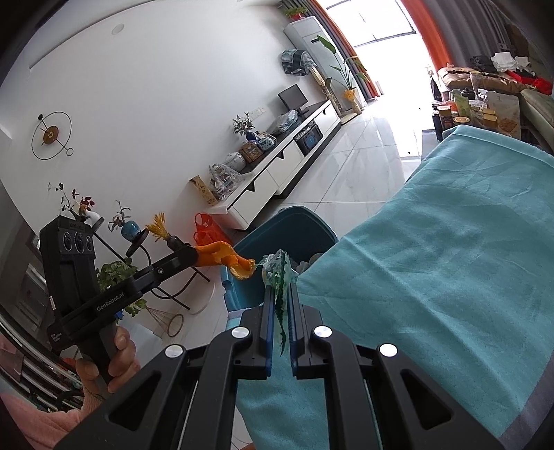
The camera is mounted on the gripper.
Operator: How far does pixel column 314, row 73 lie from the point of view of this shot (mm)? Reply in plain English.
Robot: The camera sees pixel column 314, row 73 at a depth of 2248 mm.
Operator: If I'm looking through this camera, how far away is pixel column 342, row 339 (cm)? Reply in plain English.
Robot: Measured from the camera, pixel column 342, row 339 is 7.4 cm away.
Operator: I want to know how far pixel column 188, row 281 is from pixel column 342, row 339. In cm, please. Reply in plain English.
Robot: The estimated distance from pixel column 342, row 339 to pixel column 188, row 281 is 176.1 cm.
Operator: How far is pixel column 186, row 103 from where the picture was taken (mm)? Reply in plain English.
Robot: The distance between the lens and pixel column 186, row 103 is 1535 mm.
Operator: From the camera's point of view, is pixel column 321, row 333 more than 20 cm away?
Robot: No
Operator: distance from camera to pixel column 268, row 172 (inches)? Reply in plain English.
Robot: The range from the camera to pixel column 268, row 172 is 70.1 in.
